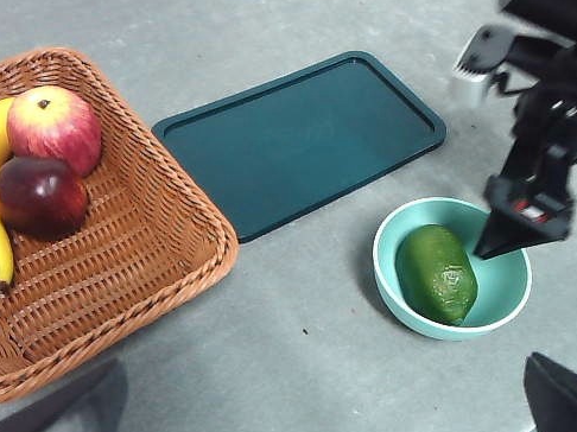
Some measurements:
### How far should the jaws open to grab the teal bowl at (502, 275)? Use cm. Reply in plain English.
The width across the teal bowl at (502, 275) works out to 11.7 centimeters.

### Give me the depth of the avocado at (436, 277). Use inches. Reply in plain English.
The depth of the avocado at (436, 277) is 16.1 inches.

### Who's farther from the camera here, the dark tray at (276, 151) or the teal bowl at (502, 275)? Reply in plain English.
When the dark tray at (276, 151) and the teal bowl at (502, 275) are compared by camera distance, the farther is the dark tray.

